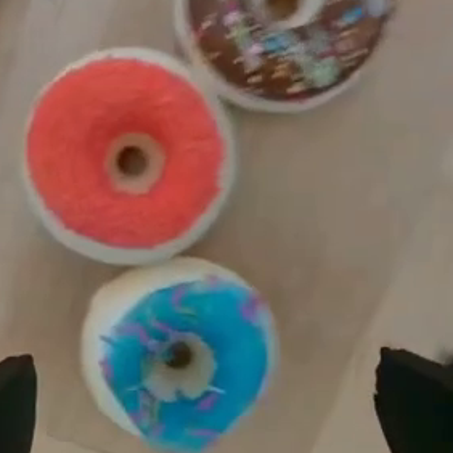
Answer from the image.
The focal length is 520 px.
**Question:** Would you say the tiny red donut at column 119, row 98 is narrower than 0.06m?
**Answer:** yes

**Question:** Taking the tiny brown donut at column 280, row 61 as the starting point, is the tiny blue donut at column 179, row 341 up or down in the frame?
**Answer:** down

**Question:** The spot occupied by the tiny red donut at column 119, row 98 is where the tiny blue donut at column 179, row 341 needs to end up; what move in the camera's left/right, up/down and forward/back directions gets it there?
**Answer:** left by 0.013m; up by 0.053m; back by 0.014m

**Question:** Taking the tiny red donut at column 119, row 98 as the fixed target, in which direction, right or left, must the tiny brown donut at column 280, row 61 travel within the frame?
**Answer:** left

